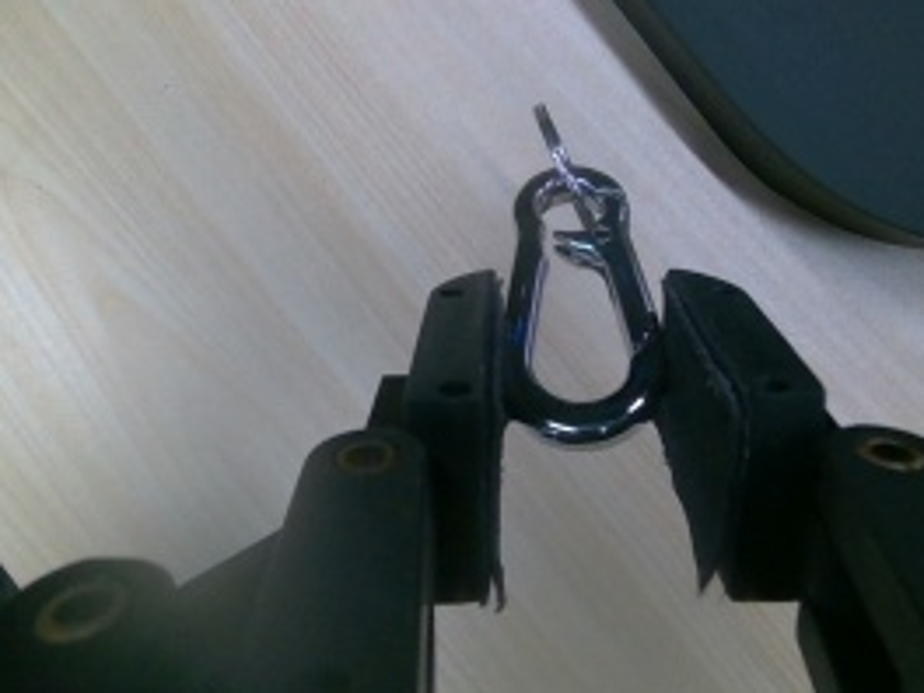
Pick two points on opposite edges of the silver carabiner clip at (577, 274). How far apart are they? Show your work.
Real size ≈ 1.9 cm
Endpoints: (512, 274), (638, 274)
Size in pixels = 638 - 512 = 126 px
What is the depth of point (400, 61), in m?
0.197
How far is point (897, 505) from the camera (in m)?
0.063
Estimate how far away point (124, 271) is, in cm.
20.4
